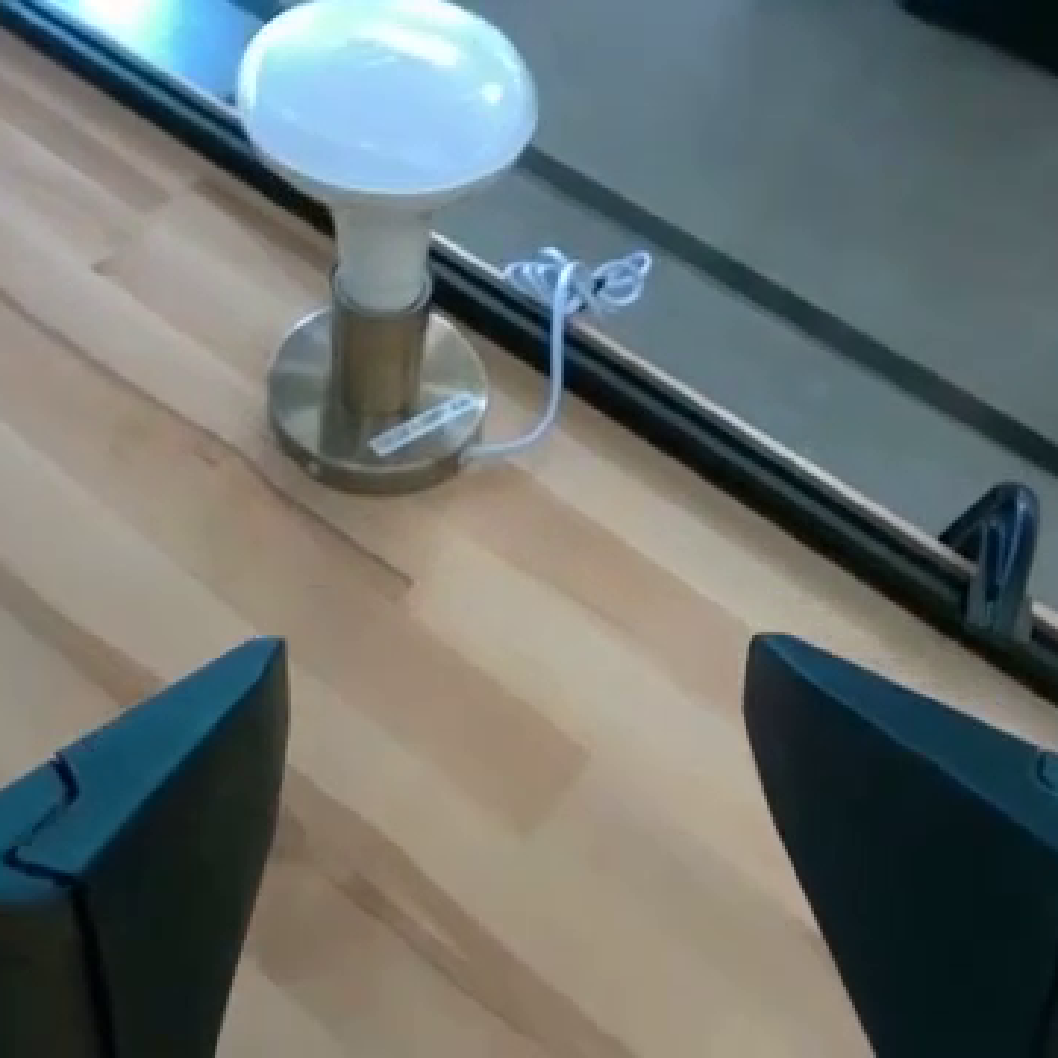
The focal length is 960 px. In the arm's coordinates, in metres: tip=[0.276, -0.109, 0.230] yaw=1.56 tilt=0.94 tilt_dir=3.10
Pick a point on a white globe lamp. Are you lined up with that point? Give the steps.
White globe lamp: pixel (386, 86)
Spot straight below the gripper: (453, 988)
Offset right in the picture ~ -0.027 m
Offset up in the picture ~ 0.226 m
Picture right, in the arm's axes = (cos(yaw), sin(yaw)) = (cos(1.56), sin(1.56)) = (0.011, 1.000)
Picture up, in the arm's axes = (-sin(yaw), cos(yaw)) = (-1.000, 0.011)
Move = offset right * picture right + offset up * picture up = -0.027 * (0.011, 1.000) + 0.226 * (-1.000, 0.011) = (-0.226, -0.025) m
Target = tip + move = (0.276, -0.109) + (-0.226, -0.025) = (0.050, -0.134) m
Length of the move = sqrt((-0.226)**2 + (-0.025)**2) = 0.227 m
Lined up (within 0.02 m)? 0.227 >= 0.02, so no
